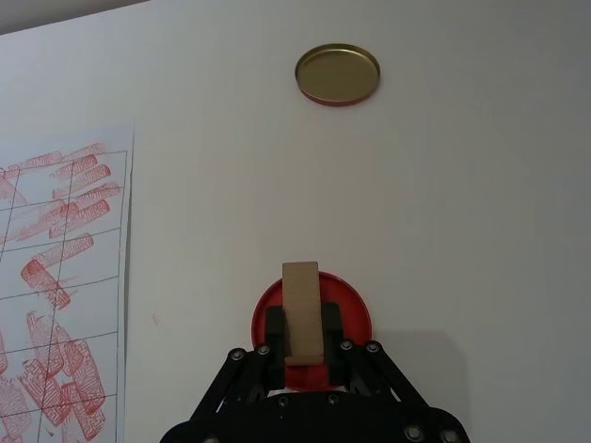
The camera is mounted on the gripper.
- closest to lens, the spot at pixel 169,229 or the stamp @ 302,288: the stamp @ 302,288
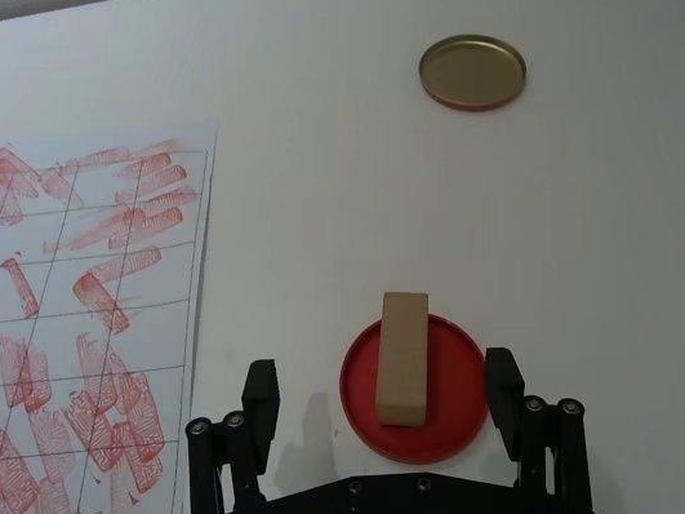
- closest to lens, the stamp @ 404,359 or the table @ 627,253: the stamp
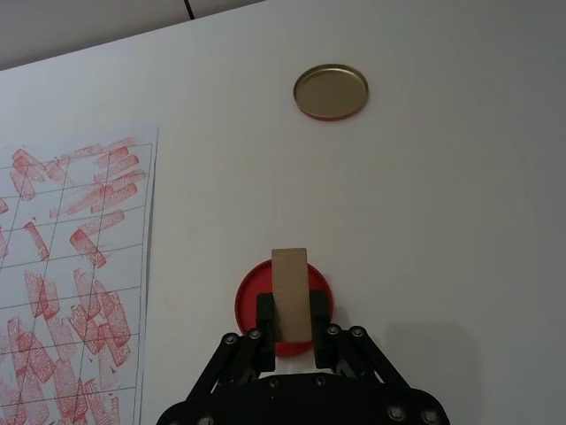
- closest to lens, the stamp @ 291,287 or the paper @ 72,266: the stamp
